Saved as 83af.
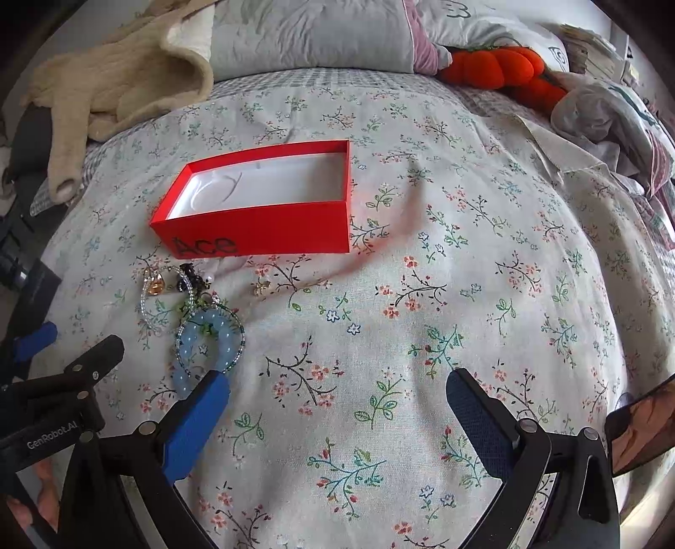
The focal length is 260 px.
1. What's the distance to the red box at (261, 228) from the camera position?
About 18.9 cm.
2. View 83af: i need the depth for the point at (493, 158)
Maybe 31.7 cm.
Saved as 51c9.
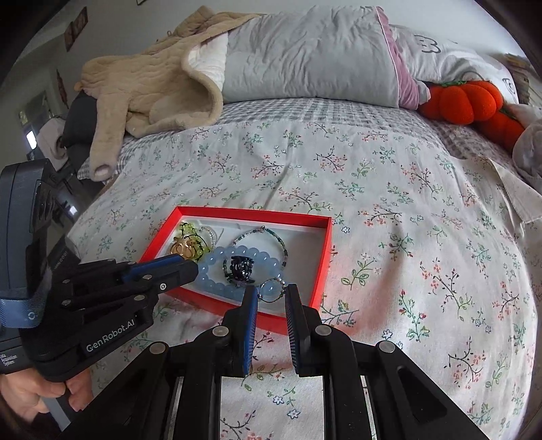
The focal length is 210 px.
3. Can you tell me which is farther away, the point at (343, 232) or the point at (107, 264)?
The point at (343, 232) is further.
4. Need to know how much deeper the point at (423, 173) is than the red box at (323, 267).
Roughly 11.6 cm farther from the camera.
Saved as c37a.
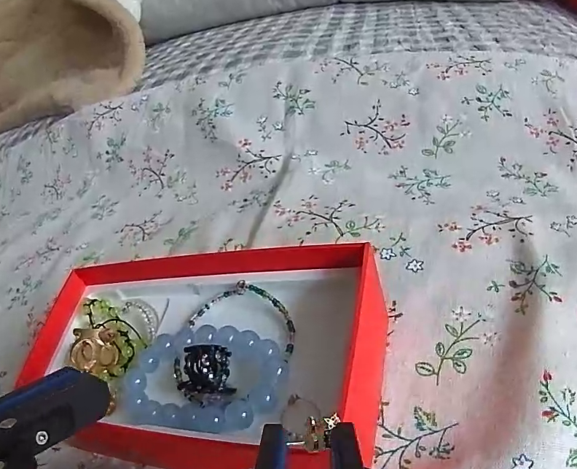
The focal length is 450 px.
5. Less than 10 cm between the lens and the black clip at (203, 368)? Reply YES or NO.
NO
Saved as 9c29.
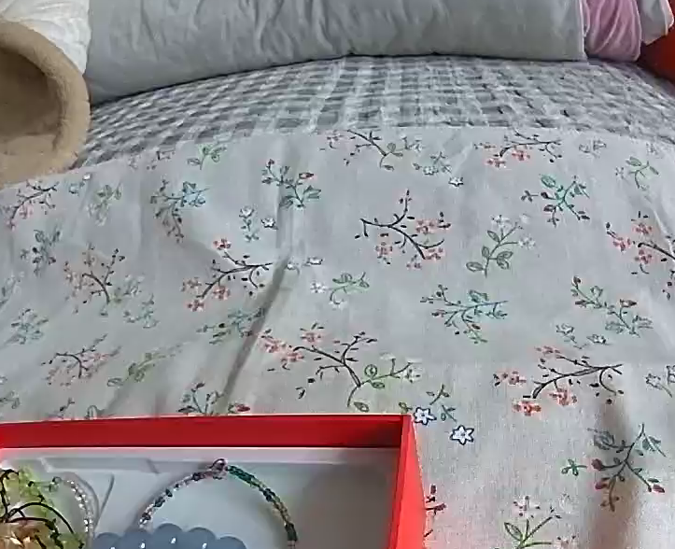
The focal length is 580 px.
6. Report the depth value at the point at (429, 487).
Depth: 19.8 cm.
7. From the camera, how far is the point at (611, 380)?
Roughly 22.7 cm.
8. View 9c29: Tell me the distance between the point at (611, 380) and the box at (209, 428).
Estimated: 16.8 cm.
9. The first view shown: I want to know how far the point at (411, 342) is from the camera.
18.0 cm.
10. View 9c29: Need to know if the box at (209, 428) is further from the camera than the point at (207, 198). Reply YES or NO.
NO
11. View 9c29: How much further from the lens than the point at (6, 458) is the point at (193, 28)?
About 42.2 cm.
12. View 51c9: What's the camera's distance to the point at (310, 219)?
Roughly 17.5 cm from the viewpoint.
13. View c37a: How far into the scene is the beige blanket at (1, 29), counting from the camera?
75.0 cm or so.
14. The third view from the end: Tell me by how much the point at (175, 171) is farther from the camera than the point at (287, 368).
by 29.3 cm
